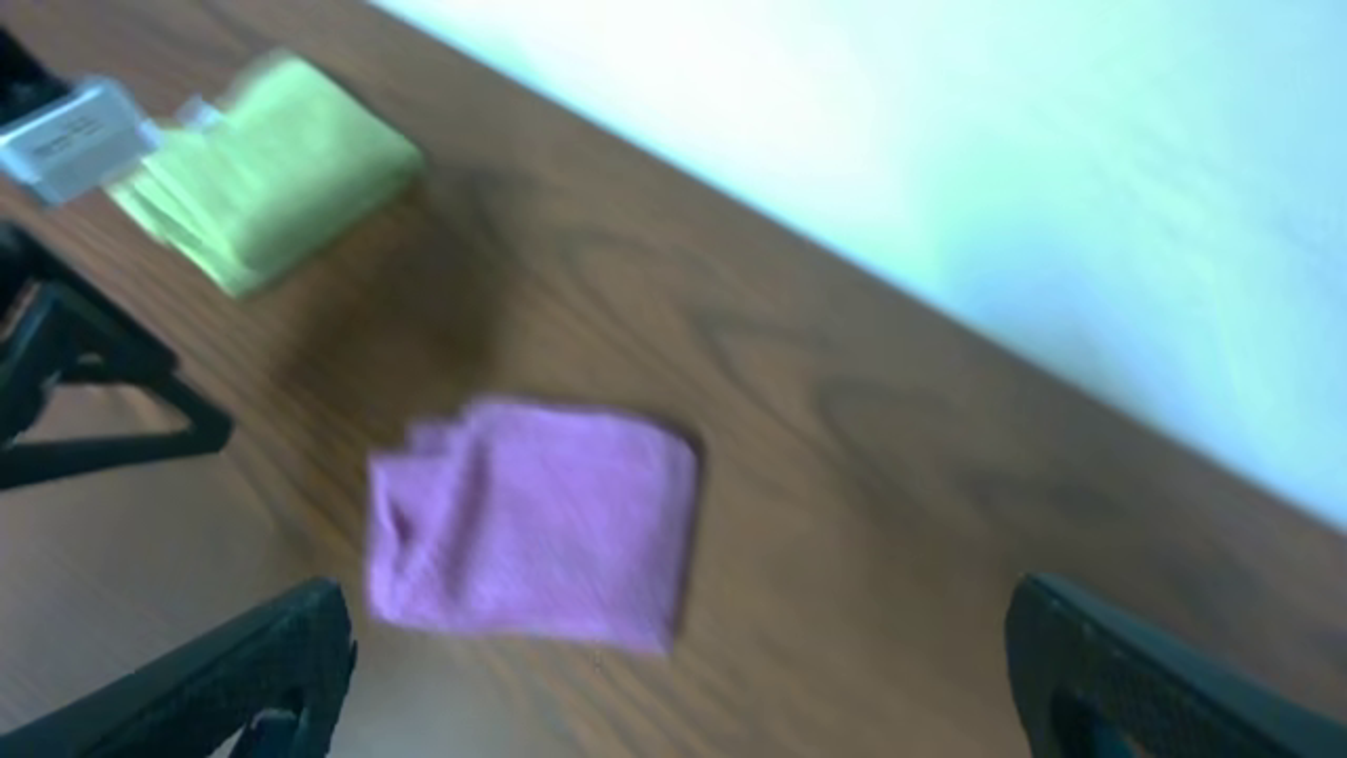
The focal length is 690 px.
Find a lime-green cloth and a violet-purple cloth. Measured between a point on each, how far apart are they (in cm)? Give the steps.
Lime-green cloth: at (255, 186), depth ≈ 42.5 cm
Violet-purple cloth: at (531, 508), depth ≈ 34.4 cm
Gap in the image plane ≈ 26.6 cm
Depth gap = 42.5 − 34.4 = 8.1 cm
Distance = √(gap in the image plane² + depth gap²) = √(26.6² + 8.1²) = 27.8 cm
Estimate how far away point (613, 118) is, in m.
0.535
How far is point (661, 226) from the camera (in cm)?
48.6
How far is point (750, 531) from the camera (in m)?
0.397
